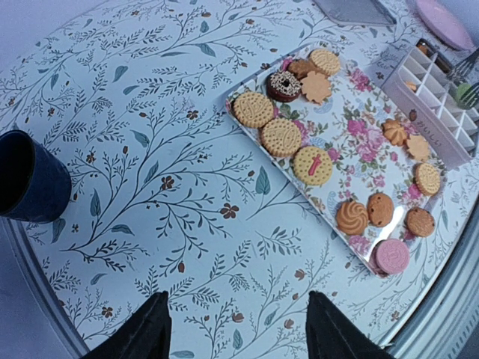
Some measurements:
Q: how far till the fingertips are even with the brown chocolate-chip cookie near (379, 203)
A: approx. 0.177 metres
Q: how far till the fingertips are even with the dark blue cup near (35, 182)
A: approx. 0.105 metres
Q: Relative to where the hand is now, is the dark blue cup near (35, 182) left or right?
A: left
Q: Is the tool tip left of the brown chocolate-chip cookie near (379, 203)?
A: yes
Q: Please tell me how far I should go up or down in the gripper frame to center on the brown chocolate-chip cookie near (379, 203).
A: 0.064 metres down
